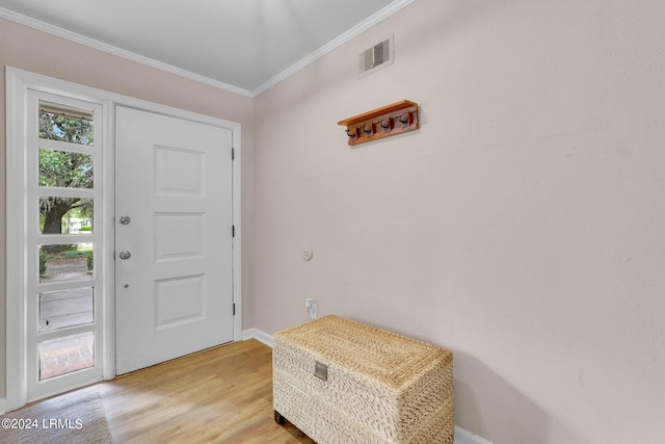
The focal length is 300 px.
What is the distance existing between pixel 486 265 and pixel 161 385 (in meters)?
2.20

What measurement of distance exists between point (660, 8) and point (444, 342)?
1.52m

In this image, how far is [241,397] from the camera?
1.92m

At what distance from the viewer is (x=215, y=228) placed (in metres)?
2.63

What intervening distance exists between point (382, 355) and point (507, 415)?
59 cm

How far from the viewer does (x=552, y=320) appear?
3.97 feet

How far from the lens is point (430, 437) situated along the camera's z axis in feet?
4.21

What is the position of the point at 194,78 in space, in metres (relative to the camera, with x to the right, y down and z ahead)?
(-1.15, -1.20, 2.50)

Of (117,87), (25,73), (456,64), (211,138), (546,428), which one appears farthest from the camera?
(211,138)

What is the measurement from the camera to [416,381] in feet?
3.94

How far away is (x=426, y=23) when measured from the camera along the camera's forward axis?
1573 millimetres

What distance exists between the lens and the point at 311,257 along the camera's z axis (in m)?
2.26

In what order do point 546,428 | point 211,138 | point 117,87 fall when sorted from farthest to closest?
1. point 211,138
2. point 117,87
3. point 546,428

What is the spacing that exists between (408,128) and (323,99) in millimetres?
788

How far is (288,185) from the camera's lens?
245cm

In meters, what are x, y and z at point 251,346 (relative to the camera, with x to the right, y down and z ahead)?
(-0.72, 1.11, 2.66)

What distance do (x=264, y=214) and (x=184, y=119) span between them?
3.34 feet

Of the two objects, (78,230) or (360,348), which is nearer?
(360,348)

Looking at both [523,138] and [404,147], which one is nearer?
[523,138]

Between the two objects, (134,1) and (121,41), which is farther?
(121,41)

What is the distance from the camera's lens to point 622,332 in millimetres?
1068

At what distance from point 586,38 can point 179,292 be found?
2.88 metres

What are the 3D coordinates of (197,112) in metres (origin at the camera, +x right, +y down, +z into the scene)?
(-1.14, -0.92, 2.52)
